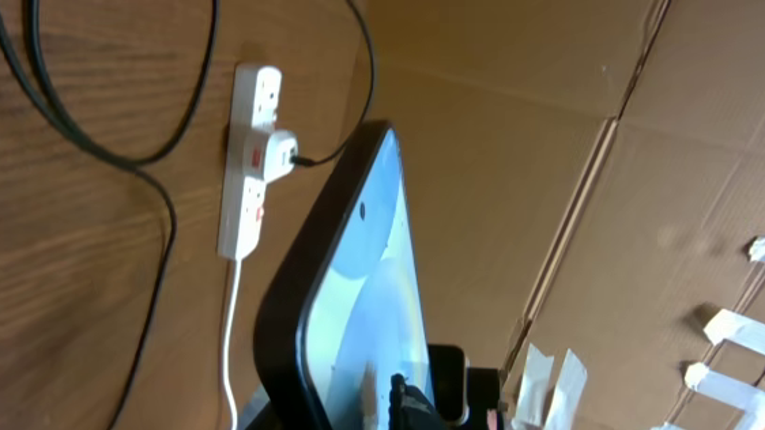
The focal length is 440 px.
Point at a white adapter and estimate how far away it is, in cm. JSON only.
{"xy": [263, 147], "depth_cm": 42.1}
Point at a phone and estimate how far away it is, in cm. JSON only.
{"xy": [339, 338], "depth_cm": 7.9}
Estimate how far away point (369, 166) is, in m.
0.096
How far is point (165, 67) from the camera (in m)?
0.328
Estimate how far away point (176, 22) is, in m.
0.325
